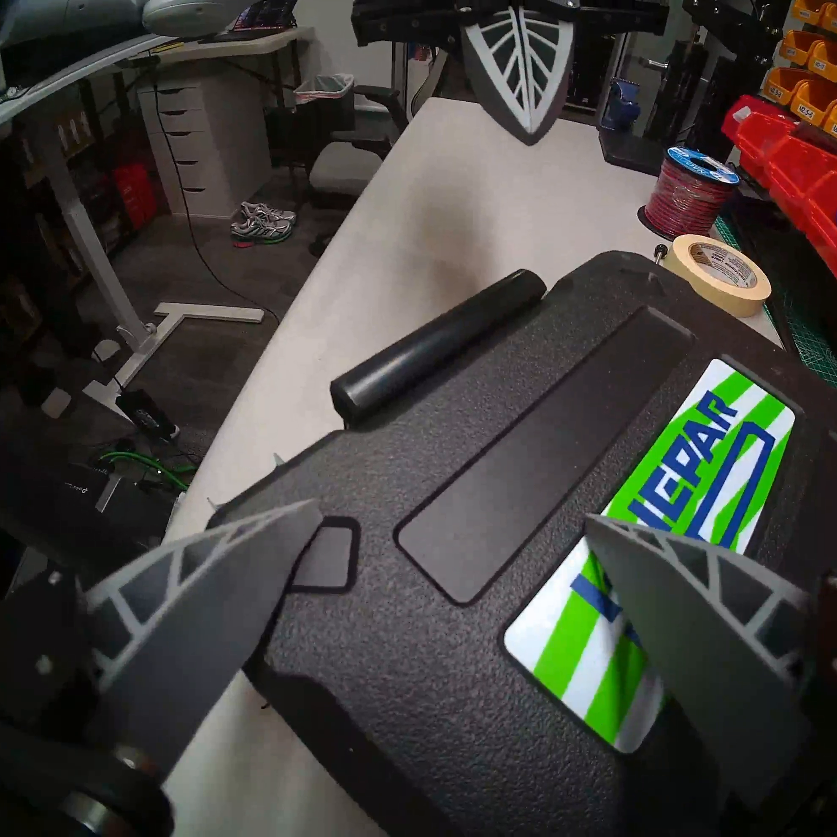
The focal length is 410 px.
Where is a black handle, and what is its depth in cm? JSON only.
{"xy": [398, 367], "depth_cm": 14.5}
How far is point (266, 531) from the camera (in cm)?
9.0
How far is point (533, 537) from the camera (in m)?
0.111
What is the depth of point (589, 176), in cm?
55.7
